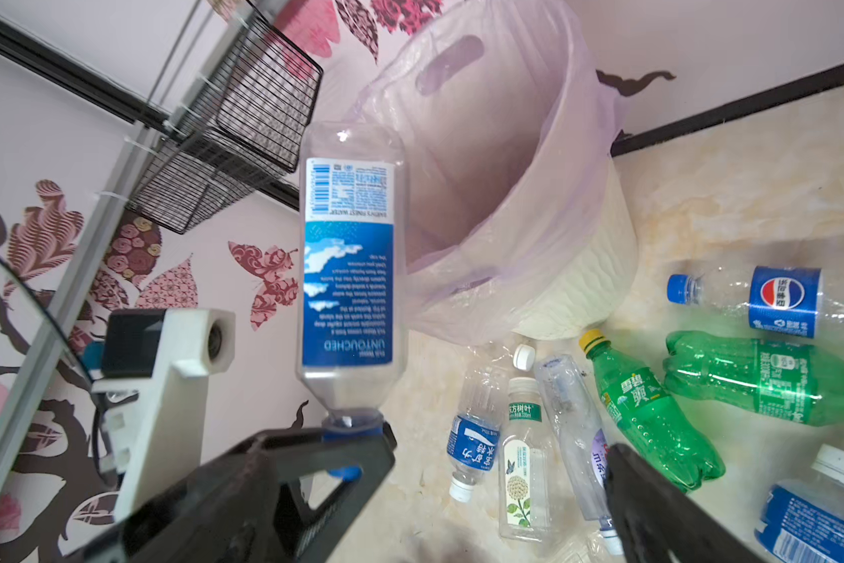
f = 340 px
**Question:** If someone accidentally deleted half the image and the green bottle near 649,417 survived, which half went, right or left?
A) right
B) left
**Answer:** B

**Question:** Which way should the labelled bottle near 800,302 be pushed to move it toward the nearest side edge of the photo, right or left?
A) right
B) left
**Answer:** A

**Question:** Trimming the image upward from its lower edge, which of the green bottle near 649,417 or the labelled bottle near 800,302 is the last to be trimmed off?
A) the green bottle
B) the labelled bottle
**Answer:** B

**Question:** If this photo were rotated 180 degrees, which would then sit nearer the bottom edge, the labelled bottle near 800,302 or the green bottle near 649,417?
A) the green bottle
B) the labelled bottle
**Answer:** B

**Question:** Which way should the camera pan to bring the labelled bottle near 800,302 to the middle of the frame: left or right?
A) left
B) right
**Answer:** B

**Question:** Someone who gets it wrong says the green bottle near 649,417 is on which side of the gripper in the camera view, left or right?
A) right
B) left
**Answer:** B

